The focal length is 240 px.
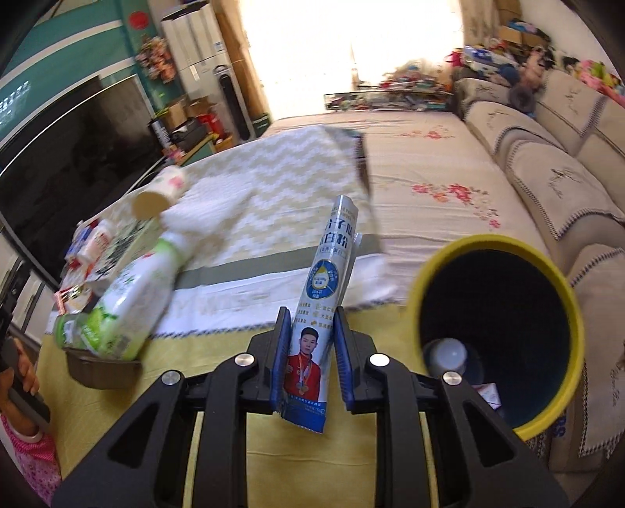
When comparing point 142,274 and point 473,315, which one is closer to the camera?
point 142,274

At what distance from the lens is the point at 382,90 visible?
1.85 meters

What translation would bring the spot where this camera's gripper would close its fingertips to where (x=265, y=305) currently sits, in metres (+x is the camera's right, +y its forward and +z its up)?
(-0.037, 0.057, -0.003)

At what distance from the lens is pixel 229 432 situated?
0.05 meters

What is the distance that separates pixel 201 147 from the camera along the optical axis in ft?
5.75

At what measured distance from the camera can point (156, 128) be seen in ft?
4.76

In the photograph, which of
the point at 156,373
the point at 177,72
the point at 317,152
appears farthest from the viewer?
the point at 177,72

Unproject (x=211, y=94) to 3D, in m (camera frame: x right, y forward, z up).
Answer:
(-0.971, 1.830, 1.583)

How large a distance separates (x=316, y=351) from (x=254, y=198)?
0.23m

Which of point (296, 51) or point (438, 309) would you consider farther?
point (296, 51)

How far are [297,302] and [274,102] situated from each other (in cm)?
281.7

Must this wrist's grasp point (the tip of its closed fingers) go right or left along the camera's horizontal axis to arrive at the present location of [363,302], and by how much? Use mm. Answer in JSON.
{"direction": "right", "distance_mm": 37}

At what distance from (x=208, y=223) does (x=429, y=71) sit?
269.7 centimetres

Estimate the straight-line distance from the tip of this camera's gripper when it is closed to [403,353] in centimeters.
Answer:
6.6

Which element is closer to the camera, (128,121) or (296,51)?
(128,121)

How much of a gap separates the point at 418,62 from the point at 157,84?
2.60m

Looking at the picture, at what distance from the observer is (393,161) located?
4.046ft

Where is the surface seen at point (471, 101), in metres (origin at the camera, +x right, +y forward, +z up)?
(1.240, 1.250, 1.186)

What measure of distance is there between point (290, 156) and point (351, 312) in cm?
24.3

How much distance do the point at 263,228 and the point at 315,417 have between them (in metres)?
0.19

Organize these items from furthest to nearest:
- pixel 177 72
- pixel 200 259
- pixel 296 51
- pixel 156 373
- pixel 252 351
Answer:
pixel 296 51
pixel 177 72
pixel 200 259
pixel 156 373
pixel 252 351

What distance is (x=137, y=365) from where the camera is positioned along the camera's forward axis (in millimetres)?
165

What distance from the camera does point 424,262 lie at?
0.76 m

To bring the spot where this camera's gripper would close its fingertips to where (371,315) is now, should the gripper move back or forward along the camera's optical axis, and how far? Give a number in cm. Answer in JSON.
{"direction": "forward", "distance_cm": 3.2}

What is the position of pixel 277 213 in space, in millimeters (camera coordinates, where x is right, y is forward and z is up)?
(-37, 258, 46)

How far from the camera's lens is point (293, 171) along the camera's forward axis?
30.0cm

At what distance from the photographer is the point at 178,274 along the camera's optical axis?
0.748ft
